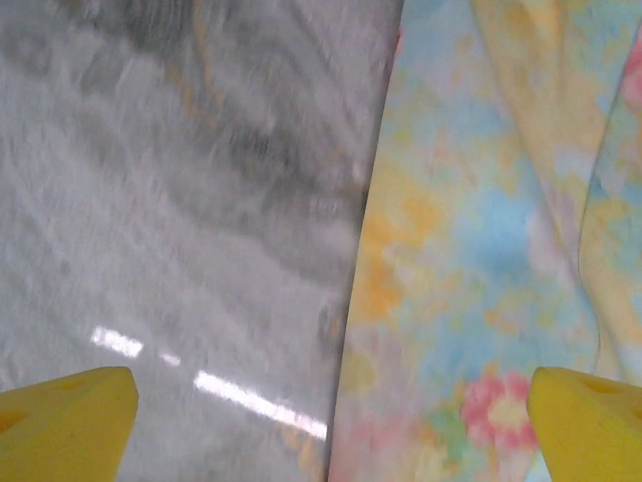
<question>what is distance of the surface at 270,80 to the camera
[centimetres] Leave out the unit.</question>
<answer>15.6</answer>
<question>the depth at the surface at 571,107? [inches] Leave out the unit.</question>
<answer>6.9</answer>
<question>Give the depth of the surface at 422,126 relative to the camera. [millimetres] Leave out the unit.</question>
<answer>168</answer>
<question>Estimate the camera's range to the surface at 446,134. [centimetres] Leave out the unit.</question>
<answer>17.0</answer>
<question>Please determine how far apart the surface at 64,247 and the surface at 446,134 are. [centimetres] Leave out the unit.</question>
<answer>16.7</answer>
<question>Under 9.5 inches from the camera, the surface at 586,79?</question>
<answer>Yes.</answer>
